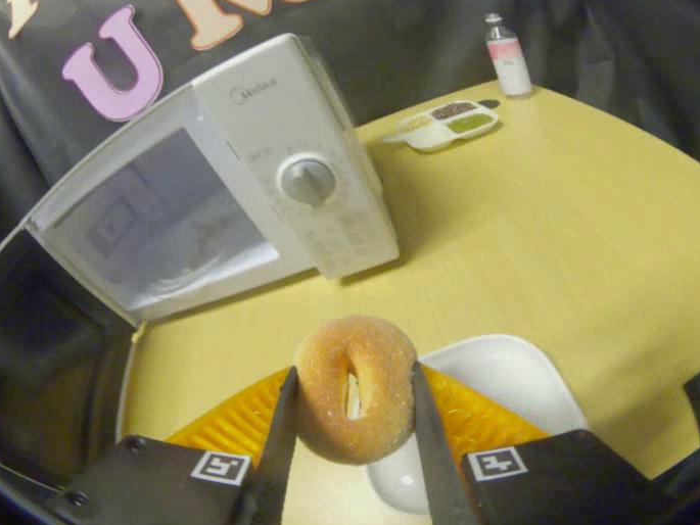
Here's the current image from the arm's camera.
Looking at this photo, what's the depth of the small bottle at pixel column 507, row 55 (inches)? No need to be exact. 16 in
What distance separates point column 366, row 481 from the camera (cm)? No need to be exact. 19 cm
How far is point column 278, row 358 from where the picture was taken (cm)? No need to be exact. 31 cm
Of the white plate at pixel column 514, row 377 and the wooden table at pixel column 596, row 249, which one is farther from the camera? the wooden table
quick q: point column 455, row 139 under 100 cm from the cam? yes
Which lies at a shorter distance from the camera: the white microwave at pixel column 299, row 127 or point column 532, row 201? the white microwave at pixel column 299, row 127
